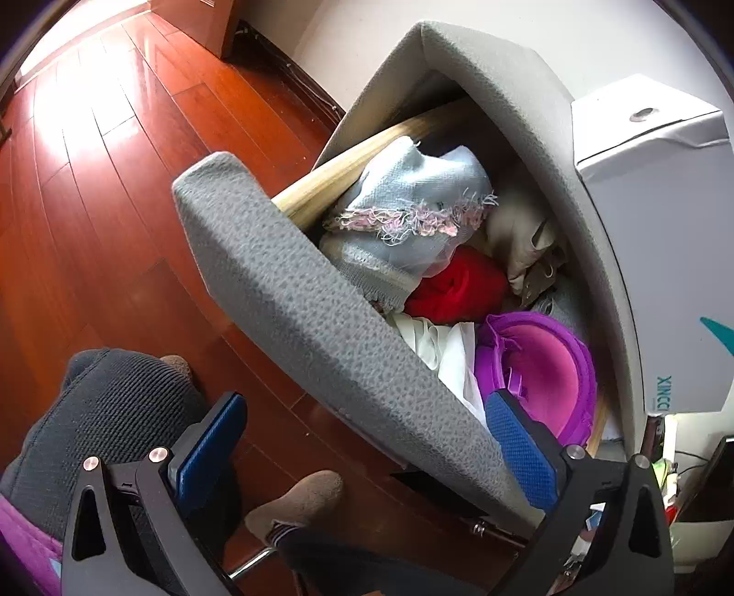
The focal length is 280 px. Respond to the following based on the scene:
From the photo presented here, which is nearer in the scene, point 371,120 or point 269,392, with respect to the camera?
point 371,120

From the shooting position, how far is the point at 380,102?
0.133m

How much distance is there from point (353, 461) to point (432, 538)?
1.488 feet

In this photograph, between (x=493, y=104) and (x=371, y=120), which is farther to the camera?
(x=371, y=120)

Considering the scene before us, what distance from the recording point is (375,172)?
11.7 centimetres

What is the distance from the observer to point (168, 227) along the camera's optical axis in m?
0.474

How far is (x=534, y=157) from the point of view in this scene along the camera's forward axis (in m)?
0.100

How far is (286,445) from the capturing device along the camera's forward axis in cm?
54.9

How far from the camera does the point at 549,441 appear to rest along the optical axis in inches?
2.57

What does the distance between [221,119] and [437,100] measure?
2.198 ft

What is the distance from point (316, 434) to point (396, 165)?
0.590m

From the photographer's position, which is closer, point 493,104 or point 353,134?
point 493,104

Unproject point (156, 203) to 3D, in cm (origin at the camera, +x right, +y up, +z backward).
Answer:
(-46.1, 23.7, -46.0)

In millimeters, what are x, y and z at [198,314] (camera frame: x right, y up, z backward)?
(-337, -6, -497)

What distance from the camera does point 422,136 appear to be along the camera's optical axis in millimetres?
149

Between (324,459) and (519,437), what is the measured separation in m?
0.608

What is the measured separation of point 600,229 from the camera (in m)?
0.116
